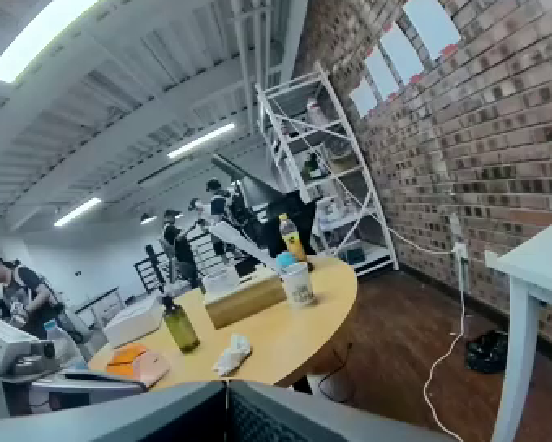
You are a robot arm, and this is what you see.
Question: Estimate the distance from the camera to the spot at (x=296, y=342).
Answer: Looks like 45 cm.

Question: I want to know how far the crumpled white tissue at (x=228, y=358) is from the camera.
Answer: I'd estimate 43 cm.

Question: How far off is the round wooden table at (x=320, y=309) from whoever took this picture?
Answer: I'd say 55 cm.

Question: distance from camera to the spot at (x=293, y=38)?
Answer: About 242 cm.

Question: From the camera's point of view, is the spot at (x=380, y=155) or the spot at (x=320, y=151) farther away?
Answer: That would be the spot at (x=320, y=151).

Question: Please tell me the depth of the spot at (x=302, y=132) as seen from the camera.
Answer: Looks like 225 cm.

Question: In this photo, does the spot at (x=307, y=114) lie less than 170 cm from the point the shot was taken from?
Answer: No.

Question: What distance is there between the spot at (x=296, y=342) and the crumpled white tissue at (x=228, y=358)?
Answer: Roughly 14 cm in a straight line.

